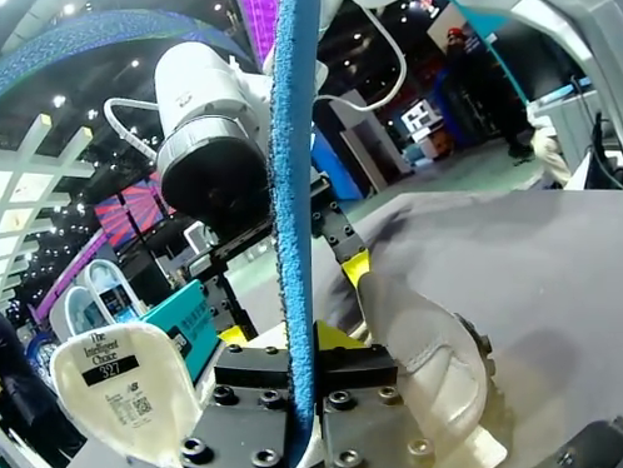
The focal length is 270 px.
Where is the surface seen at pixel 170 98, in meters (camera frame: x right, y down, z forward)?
(-0.137, -0.129, 0.205)

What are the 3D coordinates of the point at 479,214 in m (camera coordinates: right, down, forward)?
(0.259, -0.028, 0.349)

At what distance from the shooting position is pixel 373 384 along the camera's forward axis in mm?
75

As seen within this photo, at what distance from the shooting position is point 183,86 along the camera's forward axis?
0.669ft

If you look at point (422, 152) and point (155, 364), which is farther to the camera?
point (422, 152)

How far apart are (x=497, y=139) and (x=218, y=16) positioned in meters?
5.609

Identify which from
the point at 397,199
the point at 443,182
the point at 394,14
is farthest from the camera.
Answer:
the point at 394,14

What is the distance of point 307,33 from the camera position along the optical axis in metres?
0.053

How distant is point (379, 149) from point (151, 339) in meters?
6.173

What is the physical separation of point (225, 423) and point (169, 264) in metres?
6.559

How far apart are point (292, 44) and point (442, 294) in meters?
0.269

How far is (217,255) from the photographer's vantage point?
197 mm

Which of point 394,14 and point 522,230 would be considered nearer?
point 522,230

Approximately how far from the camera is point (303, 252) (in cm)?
6.7

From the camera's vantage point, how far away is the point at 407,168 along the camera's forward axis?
18.666ft

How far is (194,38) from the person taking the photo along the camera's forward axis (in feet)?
10.882

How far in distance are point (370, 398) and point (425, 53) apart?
6146 mm

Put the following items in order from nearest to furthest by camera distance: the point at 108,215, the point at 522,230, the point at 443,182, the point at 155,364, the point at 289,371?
the point at 289,371 < the point at 155,364 < the point at 522,230 < the point at 443,182 < the point at 108,215

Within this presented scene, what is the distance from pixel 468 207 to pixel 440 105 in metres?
5.380

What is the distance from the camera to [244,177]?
0.165 metres

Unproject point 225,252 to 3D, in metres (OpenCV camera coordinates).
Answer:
(-0.067, 0.014, 0.200)

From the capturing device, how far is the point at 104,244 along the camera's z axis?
474.5 cm

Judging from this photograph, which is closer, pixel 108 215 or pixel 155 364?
pixel 155 364
